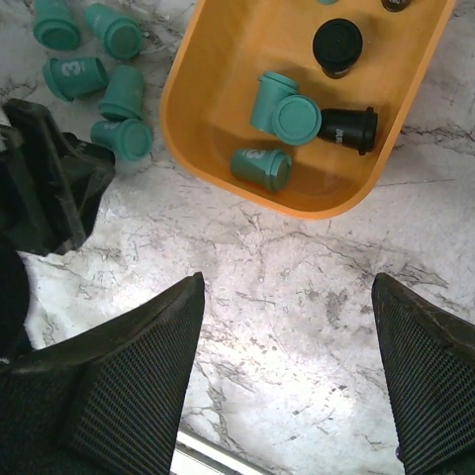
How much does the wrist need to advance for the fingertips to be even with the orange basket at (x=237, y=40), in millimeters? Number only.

254

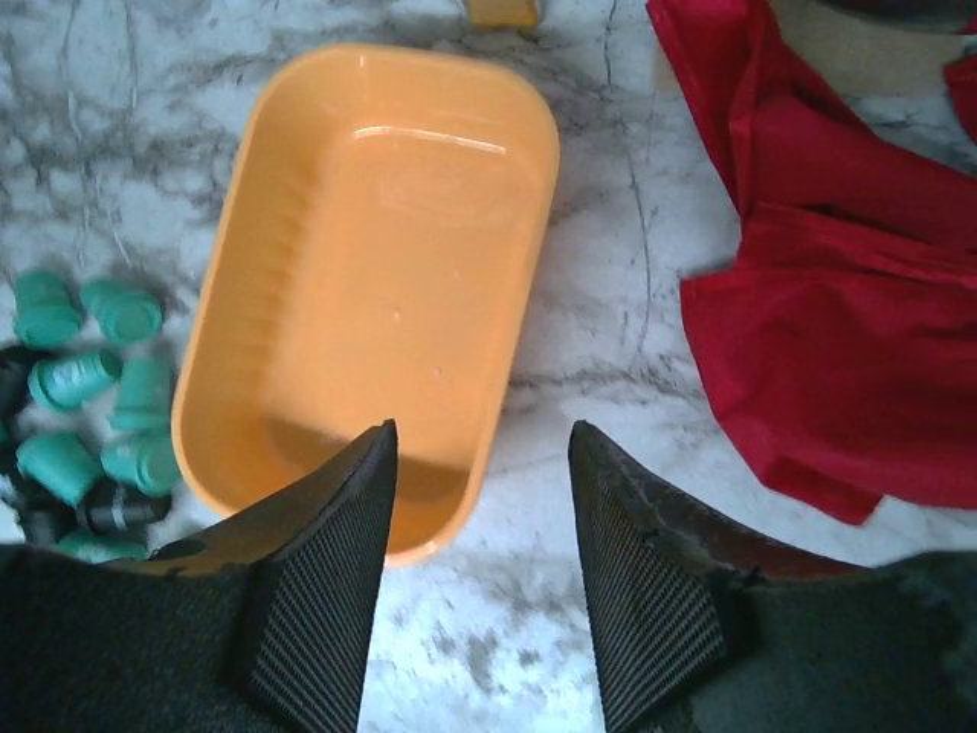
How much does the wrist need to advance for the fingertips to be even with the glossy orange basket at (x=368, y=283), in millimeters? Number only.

184

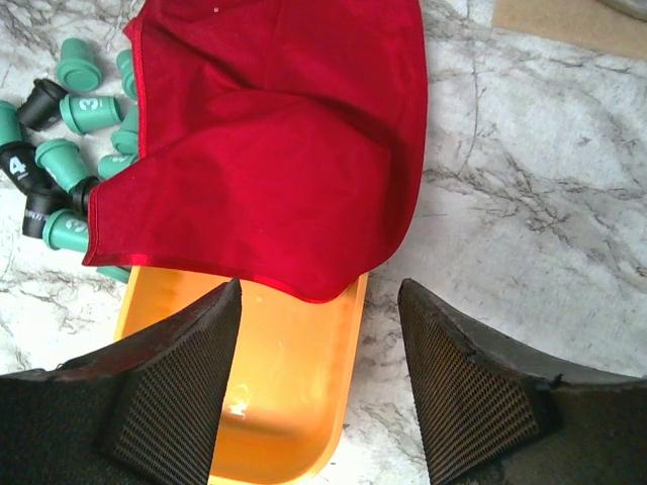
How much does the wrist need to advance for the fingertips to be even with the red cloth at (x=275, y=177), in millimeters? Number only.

145

